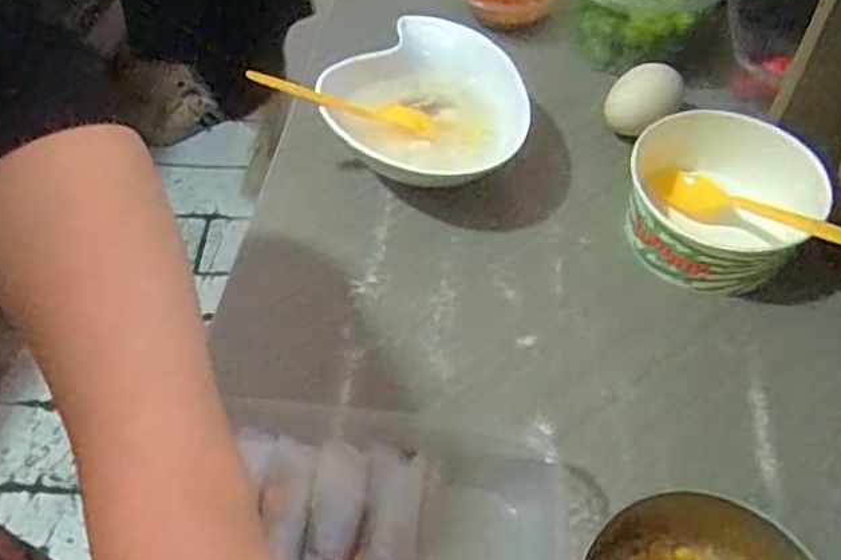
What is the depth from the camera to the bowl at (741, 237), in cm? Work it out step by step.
Opposite edges: (628, 202), (833, 202)
True size across the line of sight: about 11.4 cm
Apparent size = 833 - 628 = 205 px
Focal length: about 780 px
Distance from the camera = focal length * true size / apparent size = 780 * 11.4 / 205 = 43.4 cm
